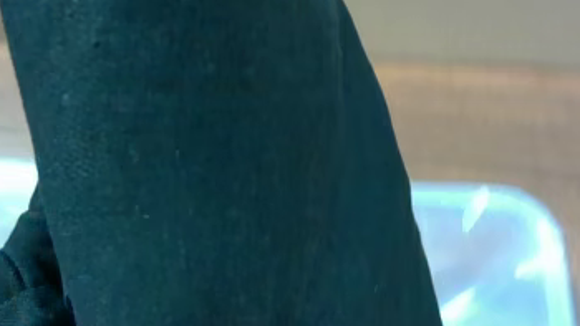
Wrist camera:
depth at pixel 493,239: 26.8 centimetres
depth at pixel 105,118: 6.9 centimetres
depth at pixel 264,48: 8.6 centimetres
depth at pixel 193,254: 7.4 centimetres
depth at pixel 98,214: 7.0 centimetres
